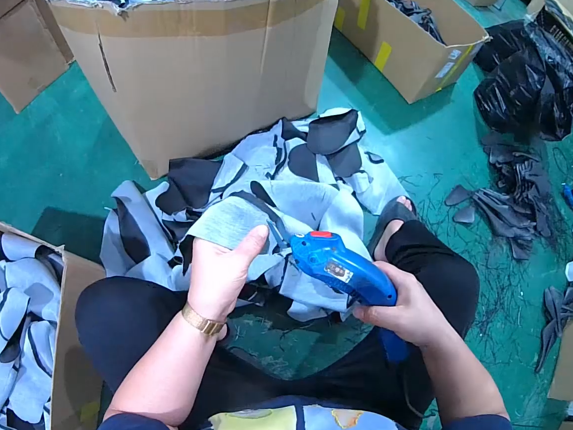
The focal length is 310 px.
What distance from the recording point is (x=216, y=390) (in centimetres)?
39.6

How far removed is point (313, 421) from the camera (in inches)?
10.76

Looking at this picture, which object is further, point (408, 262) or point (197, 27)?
point (408, 262)

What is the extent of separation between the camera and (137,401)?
27.4 cm

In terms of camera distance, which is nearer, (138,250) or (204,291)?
(204,291)

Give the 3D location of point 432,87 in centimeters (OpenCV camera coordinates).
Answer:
(56.6, -47.3, 99.1)

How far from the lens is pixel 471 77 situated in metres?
1.16

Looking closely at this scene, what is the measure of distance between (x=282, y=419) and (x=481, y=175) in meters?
1.11

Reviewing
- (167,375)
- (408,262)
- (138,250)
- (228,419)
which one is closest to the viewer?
(228,419)

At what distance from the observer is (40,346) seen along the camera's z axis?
0.46 metres

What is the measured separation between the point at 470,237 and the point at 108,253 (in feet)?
3.70

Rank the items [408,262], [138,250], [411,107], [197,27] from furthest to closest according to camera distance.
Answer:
[411,107]
[138,250]
[408,262]
[197,27]

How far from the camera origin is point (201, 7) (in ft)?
1.14

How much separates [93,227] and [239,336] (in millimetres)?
556

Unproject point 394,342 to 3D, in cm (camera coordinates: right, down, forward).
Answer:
(13.3, 15.2, 32.9)

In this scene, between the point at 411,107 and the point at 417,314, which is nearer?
the point at 417,314

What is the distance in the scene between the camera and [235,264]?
12.08 inches

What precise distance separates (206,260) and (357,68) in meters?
1.04

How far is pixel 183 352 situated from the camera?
29.4cm

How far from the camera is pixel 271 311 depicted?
782 mm

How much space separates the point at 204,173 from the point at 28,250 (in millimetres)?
494

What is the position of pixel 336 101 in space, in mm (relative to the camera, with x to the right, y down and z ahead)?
(181, -389, 996)

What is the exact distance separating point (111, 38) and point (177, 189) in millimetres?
429
